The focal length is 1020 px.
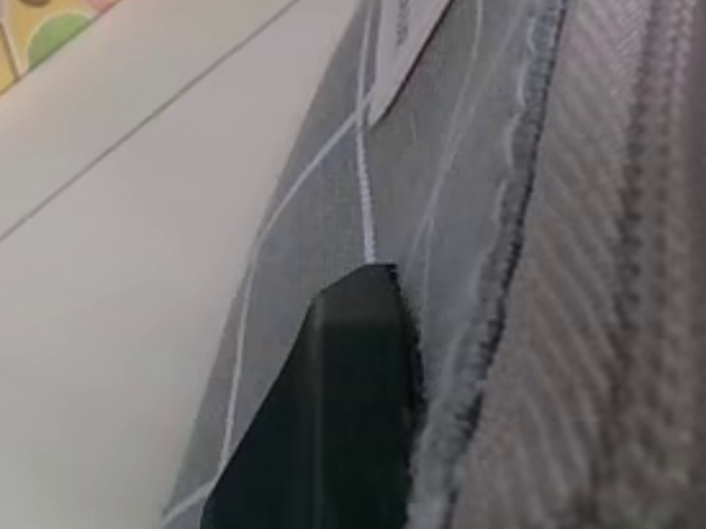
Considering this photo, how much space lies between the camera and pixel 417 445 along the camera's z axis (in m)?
0.066

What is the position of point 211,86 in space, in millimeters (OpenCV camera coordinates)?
(-38, -48, 268)

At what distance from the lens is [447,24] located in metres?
0.110

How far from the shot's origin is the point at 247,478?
0.071 metres

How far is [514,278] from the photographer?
0.062 m

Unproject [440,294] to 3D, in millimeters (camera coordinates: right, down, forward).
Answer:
(6, 2, 73)

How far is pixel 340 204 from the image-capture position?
4.81 inches

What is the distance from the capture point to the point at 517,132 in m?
0.066

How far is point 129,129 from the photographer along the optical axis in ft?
0.889

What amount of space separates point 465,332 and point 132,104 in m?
0.234

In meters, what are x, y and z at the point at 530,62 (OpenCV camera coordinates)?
(0.012, -0.014, 0.069)

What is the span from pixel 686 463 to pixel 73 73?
0.287 metres

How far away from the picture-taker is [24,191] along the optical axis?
0.890ft

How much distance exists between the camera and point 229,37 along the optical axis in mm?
286
